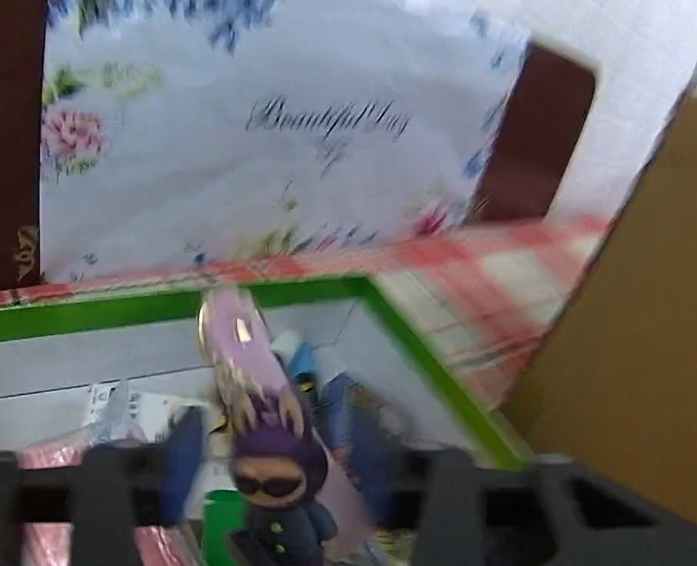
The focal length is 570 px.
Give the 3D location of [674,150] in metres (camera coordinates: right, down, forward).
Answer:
(0.159, -0.063, 0.238)

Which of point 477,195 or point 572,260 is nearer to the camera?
point 477,195

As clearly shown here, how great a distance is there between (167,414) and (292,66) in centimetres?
26.5

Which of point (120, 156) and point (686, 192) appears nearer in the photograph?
point (686, 192)

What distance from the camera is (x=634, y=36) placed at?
2.385 ft

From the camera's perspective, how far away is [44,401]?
0.935 feet

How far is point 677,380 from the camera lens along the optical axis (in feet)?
0.81

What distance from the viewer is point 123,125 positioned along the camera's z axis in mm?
343

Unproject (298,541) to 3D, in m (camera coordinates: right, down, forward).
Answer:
(-0.011, 0.066, 0.135)

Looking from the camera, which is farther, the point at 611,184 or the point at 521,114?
the point at 611,184

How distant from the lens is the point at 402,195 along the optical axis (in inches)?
22.24

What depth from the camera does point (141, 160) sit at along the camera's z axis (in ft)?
1.21

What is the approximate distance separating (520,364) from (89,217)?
366mm

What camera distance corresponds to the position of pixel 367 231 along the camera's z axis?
56.6 cm

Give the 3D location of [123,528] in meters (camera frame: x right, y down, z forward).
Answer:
(-0.031, 0.035, 0.071)

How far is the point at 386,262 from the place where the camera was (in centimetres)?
54.9

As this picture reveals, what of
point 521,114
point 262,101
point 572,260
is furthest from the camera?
point 572,260

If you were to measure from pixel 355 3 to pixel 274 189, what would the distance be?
165 millimetres

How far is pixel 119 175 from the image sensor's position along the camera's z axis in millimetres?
364

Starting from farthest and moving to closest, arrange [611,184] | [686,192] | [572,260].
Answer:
[611,184] → [572,260] → [686,192]

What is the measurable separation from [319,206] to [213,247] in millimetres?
104

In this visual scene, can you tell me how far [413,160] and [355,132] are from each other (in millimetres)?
89

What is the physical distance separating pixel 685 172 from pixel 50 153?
1.185 feet
